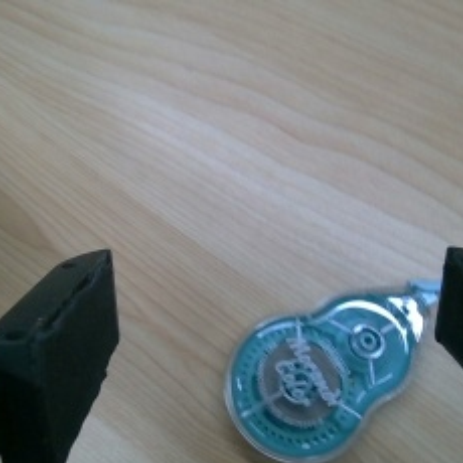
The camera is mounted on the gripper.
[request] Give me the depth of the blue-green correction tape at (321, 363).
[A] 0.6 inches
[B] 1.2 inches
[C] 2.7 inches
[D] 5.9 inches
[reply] D
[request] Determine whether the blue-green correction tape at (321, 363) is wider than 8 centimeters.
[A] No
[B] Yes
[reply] A
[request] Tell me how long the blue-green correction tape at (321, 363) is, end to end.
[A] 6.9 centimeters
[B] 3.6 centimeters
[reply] A
